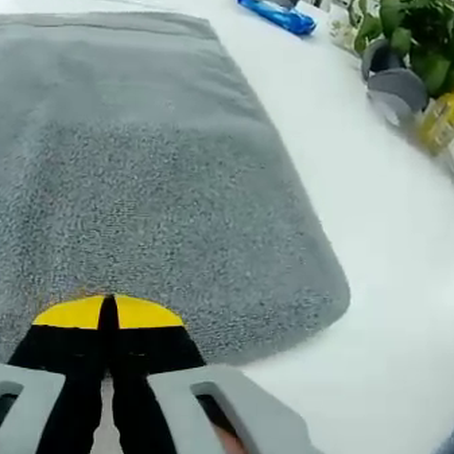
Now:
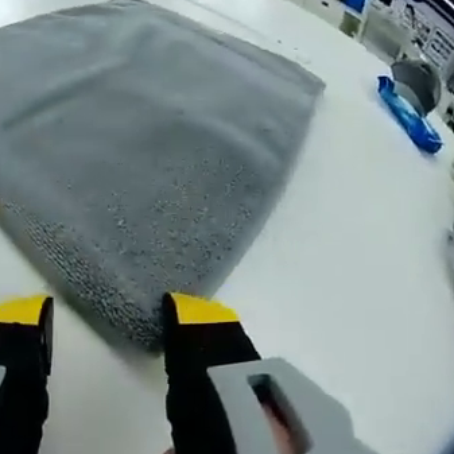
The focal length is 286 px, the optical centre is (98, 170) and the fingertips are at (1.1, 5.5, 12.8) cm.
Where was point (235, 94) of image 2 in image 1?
[166, 74]
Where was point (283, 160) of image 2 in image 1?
[263, 120]
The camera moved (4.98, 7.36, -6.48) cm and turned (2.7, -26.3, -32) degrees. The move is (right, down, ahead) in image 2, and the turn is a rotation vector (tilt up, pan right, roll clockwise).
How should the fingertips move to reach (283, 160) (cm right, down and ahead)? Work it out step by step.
Match in image 1: (263, 120)
Lens distortion: large, but it mostly cancels out here
Corrected for the turn = (263, 120) rotated by (-2.7, 26.3, 32) degrees = (518, 308)
Parallax in x = 518 − 283 = 235 px
Pixels from centre = 518 − 98 = 420 px
Depth = (focal length × move right − pixels from centre × move ahead) ÷ parallax = (286 × 4.98 − 420 × (-6.48)) ÷ 235 = (1424.28 − (-2721.6)) ÷ 235 = 4145.88 ÷ 235 = 17.6 cm
Right of the camera ≈ 13.4 cm
Down from the camera ≈ -0.7 cm
From the fingertips = (right, down, depth) − fingertips = (13.4, -0.7, 17.6) − (1.1, 5.5, 12.8) = (12.3, -6.2, 4.8) cm
Between the fingers? no
